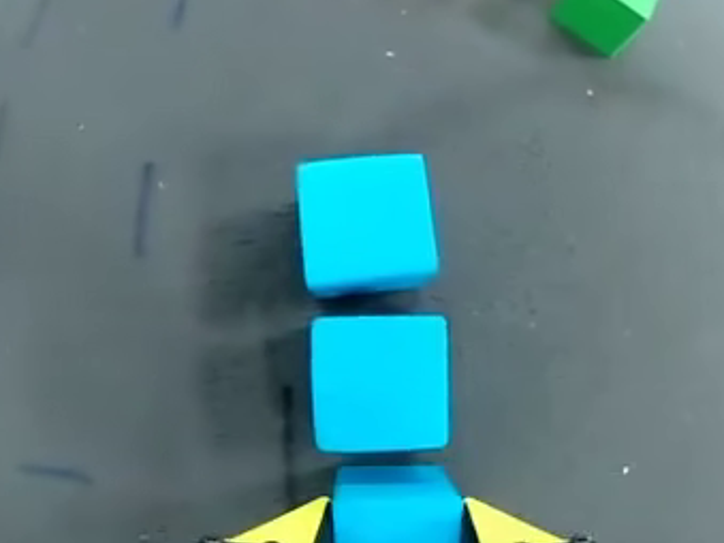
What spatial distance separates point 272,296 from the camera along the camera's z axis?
0.423ft

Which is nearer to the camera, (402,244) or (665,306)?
(402,244)

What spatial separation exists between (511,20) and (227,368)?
16.0 cm

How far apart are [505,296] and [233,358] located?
0.271 feet

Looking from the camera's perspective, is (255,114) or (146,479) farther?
(255,114)

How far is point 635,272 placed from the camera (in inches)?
5.24

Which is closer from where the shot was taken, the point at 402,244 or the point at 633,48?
the point at 402,244

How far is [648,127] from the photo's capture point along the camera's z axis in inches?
5.64

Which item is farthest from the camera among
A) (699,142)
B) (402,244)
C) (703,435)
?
(699,142)

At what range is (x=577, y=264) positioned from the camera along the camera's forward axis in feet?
0.436

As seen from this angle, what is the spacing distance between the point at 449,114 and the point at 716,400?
14.5 centimetres

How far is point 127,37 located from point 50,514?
0.180 metres

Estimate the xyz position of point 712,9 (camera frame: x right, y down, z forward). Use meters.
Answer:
(0.188, -0.159, 0.162)

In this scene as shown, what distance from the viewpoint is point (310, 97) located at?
5.50 inches

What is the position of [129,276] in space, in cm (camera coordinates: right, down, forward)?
(-7.3, 0.0, 12.9)

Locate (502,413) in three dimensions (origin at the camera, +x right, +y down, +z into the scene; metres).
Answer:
(0.042, 0.042, 0.124)

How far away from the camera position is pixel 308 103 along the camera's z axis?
0.139m

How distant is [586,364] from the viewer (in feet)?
0.418

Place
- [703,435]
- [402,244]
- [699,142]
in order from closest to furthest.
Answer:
[402,244]
[703,435]
[699,142]

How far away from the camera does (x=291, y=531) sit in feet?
0.273

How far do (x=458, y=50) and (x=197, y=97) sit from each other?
0.091m

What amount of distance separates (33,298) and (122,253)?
0.041m

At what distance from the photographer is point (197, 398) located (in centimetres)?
12.3
